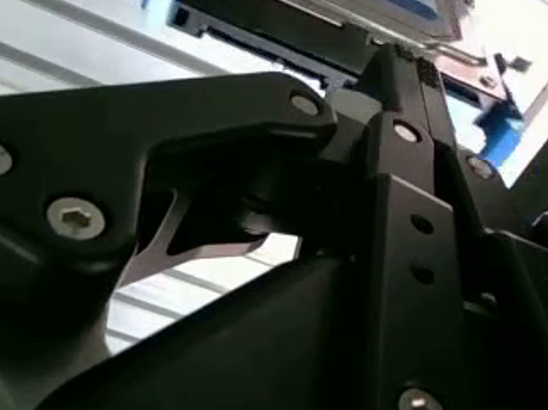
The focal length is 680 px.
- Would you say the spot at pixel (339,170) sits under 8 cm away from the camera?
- No
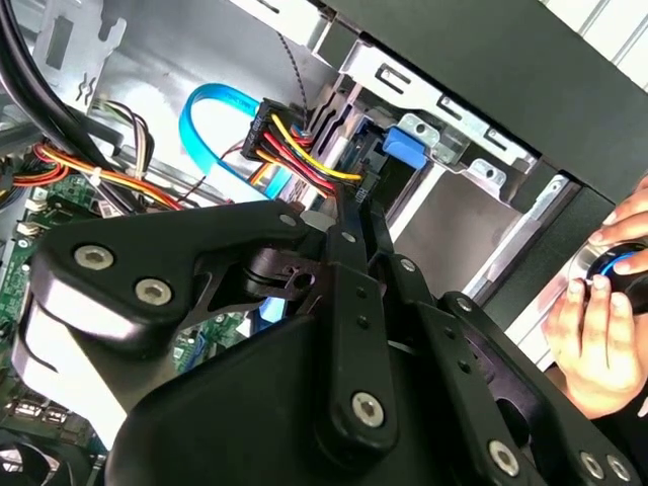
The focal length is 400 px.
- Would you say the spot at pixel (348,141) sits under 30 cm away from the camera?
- Yes
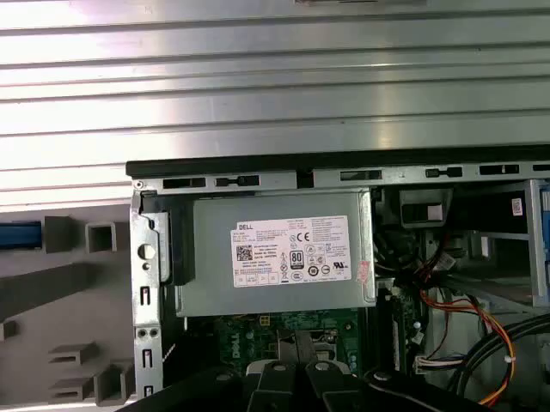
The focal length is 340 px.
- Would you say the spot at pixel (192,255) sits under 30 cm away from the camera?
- Yes
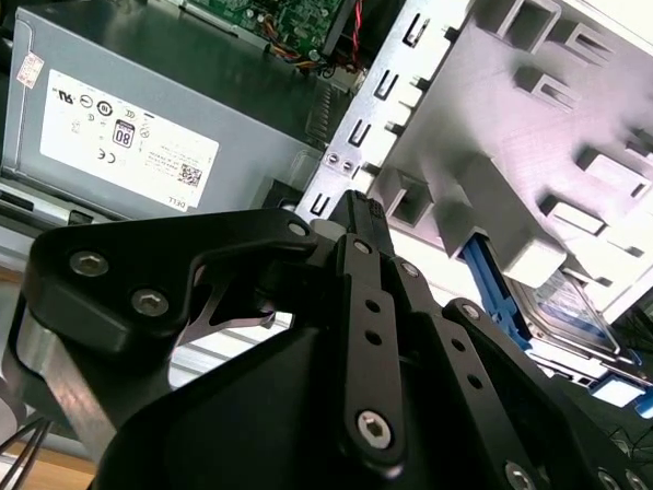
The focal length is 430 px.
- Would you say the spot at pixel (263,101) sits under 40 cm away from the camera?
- Yes
